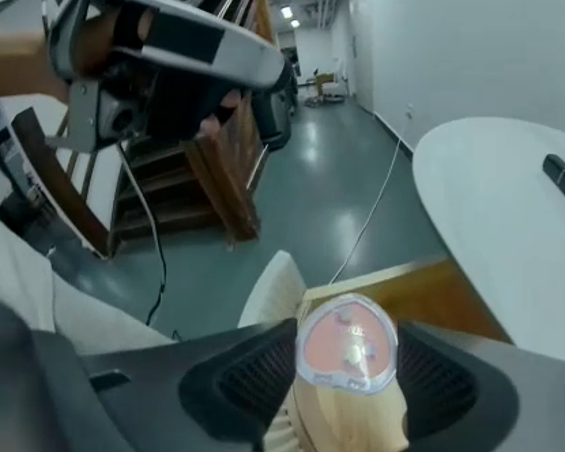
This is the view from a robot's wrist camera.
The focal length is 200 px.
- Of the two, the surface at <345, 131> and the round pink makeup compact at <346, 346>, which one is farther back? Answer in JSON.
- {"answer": "surface at <345, 131>"}
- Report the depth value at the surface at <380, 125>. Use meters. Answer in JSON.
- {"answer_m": 2.235}
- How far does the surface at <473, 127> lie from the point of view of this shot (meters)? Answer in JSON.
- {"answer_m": 0.203}
